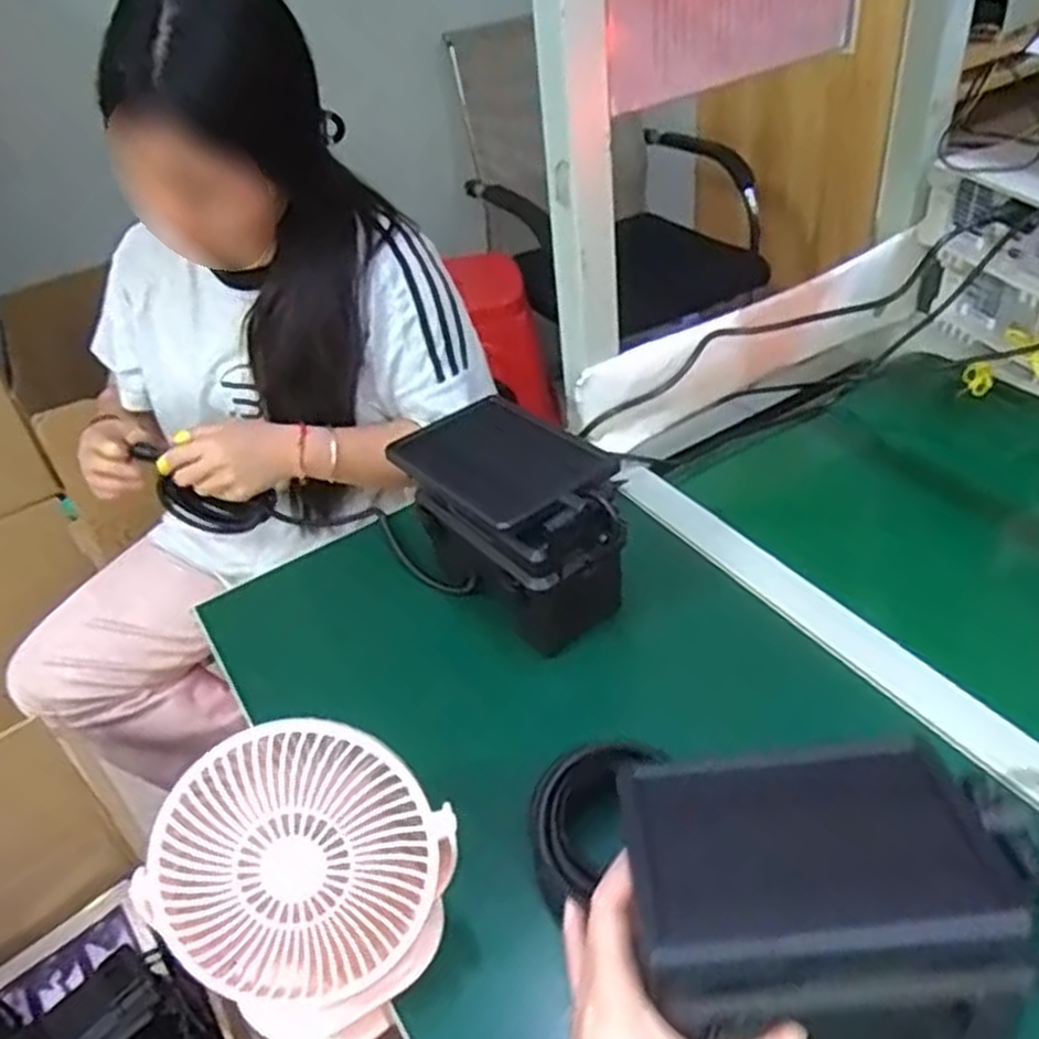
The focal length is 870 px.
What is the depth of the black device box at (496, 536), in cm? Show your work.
Edges: (469, 405), (581, 636)
Physical span ≈ 21.3 cm
Span in the image = √((581 − 469)² + (636 − 405)²) = 257 px
Depth = focal length × physical span ÷ span in the image = 870 × 21.3 ÷ 257 = 72.1 cm
